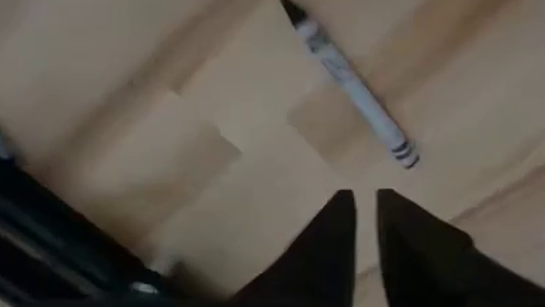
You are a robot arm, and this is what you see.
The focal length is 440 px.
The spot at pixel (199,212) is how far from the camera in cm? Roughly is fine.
24 cm.
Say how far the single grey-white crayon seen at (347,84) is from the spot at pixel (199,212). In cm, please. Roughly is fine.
11 cm.
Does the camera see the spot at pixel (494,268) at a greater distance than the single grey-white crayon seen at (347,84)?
Nope.
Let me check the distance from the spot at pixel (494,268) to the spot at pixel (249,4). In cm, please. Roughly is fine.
14 cm.
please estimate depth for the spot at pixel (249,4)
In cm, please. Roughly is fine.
18 cm.
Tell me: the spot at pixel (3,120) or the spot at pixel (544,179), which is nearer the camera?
The spot at pixel (544,179).
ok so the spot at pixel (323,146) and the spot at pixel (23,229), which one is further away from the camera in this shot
The spot at pixel (23,229).
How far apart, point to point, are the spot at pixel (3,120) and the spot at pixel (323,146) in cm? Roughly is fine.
16 cm.
